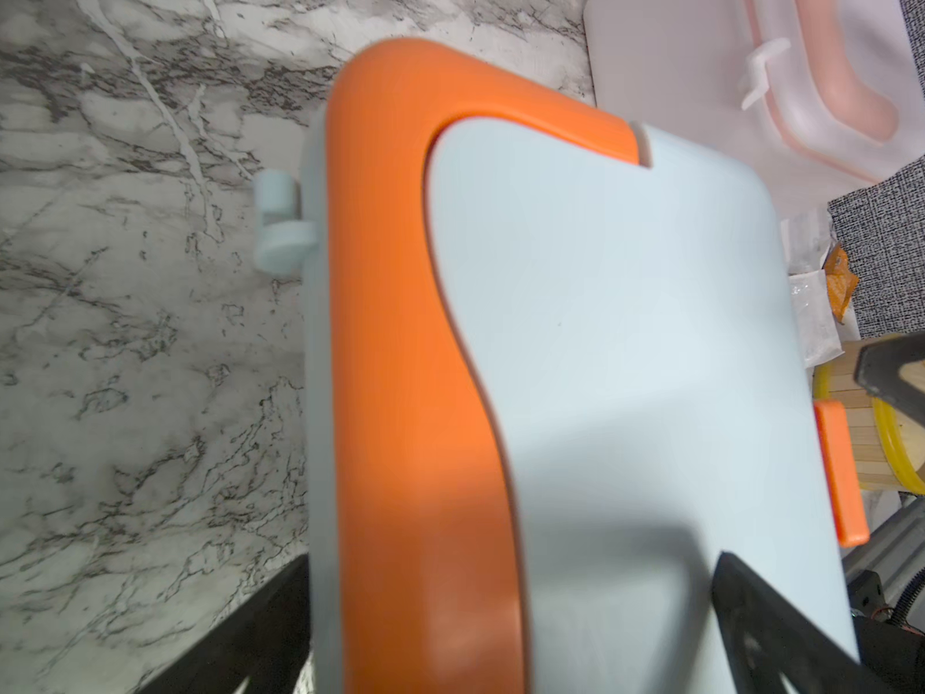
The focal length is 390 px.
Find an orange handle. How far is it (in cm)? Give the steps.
Position in the image: (847, 502)
Edges: (827, 400), (855, 545)
Size in the image = sqrt((855 - 827)^2 + (545 - 400)^2) = 148 px
Real size: about 4.8 cm
Depth = focal length * real size / size in the image = 390 * 4.8 / 148 = 12.6 cm
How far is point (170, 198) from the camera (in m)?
0.169
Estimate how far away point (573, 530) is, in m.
0.073
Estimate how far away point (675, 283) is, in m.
0.098
